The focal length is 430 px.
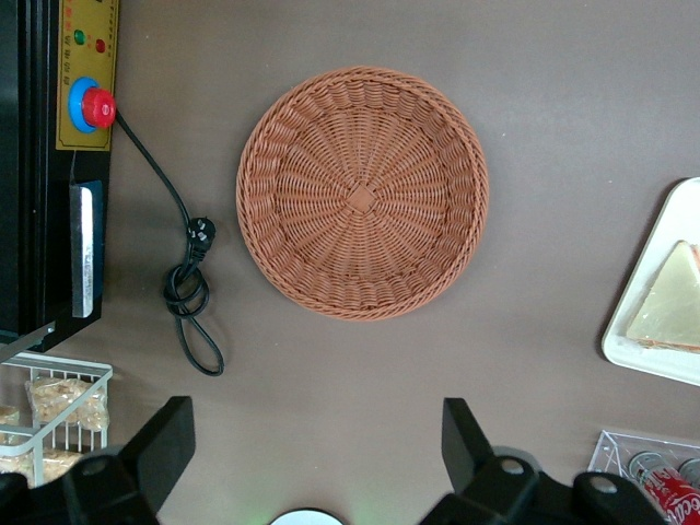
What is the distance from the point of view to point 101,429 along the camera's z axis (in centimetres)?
59.1

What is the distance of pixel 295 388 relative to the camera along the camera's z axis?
2.029 feet

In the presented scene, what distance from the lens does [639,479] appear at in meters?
0.62

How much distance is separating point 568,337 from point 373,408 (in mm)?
293

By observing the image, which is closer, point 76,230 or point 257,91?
point 76,230

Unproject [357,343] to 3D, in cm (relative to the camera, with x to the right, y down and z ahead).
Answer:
(0.6, 10.7, 59.8)

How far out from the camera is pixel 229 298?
584mm

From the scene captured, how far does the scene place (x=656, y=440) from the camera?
0.62 m

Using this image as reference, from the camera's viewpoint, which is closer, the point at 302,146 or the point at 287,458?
the point at 302,146

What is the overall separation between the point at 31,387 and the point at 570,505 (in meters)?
0.70

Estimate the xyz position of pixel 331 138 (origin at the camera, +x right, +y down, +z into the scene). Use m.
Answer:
(-0.026, -0.158, 0.515)

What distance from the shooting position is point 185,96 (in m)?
0.52

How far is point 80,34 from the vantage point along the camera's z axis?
428 mm

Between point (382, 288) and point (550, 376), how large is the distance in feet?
0.93

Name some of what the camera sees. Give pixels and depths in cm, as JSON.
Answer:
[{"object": "basket", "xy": [363, 193], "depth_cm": 52.8}]

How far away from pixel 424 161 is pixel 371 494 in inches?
20.11

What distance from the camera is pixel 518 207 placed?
1.786 feet

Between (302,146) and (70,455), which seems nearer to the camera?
(302,146)
